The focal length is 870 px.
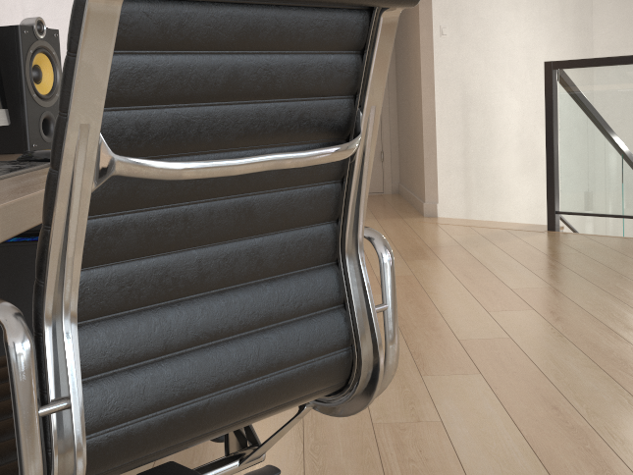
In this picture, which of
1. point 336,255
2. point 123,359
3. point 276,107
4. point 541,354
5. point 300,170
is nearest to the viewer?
point 123,359

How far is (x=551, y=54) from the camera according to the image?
7005 millimetres

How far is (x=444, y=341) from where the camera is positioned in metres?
3.06

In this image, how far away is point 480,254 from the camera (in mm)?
4628

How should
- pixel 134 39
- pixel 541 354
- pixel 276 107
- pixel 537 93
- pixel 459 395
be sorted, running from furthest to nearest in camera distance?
pixel 537 93, pixel 541 354, pixel 459 395, pixel 276 107, pixel 134 39

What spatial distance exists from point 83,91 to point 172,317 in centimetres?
30

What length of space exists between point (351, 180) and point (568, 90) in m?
4.26

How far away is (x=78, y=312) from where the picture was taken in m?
0.91

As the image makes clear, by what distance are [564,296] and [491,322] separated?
51 cm

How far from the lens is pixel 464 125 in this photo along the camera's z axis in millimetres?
6217

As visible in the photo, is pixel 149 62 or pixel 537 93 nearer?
pixel 149 62

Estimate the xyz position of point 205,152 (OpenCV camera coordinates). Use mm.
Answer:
(-124, -95, 967)

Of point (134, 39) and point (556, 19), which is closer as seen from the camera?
point (134, 39)

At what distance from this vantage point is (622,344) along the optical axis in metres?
2.94

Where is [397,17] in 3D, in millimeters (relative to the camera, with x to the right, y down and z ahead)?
(102, -275, 1084)

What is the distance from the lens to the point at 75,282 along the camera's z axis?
0.88m

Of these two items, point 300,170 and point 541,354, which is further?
point 541,354

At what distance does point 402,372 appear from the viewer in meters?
2.73

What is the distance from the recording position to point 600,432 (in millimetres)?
2217

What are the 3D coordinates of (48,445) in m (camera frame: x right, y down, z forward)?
(-0.27, 0.21, 0.87)

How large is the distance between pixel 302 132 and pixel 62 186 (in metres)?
0.34

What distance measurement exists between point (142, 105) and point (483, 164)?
5730 mm

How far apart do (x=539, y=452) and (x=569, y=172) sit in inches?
131
